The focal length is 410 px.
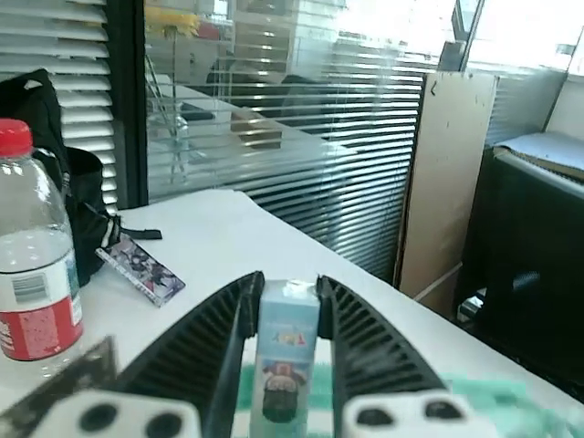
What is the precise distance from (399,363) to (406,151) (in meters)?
1.027

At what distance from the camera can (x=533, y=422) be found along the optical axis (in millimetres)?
365

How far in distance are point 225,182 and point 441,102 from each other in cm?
53.0

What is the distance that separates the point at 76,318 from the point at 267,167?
521 mm

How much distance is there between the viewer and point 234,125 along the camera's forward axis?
73.4 cm

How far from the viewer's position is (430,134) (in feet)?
3.131

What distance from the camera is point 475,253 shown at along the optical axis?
1.269m

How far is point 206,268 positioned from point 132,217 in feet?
0.575

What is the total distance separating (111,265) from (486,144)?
3.617 ft

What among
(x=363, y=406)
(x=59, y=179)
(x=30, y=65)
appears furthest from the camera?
(x=30, y=65)

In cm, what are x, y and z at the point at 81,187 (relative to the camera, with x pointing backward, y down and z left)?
(-42.6, -3.3, 22.8)

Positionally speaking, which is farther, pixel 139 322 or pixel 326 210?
pixel 326 210

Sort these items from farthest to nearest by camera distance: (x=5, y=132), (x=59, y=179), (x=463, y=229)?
(x=463, y=229), (x=59, y=179), (x=5, y=132)

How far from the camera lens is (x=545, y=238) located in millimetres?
466

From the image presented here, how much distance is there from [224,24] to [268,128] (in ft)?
0.649

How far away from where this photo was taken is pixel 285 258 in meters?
0.562

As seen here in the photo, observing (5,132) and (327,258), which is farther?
(327,258)

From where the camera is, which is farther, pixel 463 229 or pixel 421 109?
pixel 463 229

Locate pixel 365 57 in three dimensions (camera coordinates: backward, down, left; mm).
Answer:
(-847, -333, -129)

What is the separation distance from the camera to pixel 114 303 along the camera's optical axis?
44.0 centimetres

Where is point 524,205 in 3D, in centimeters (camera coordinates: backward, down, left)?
(-46.8, -1.5, -25.1)

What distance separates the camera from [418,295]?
1.179 meters

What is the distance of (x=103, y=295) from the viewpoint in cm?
45.0
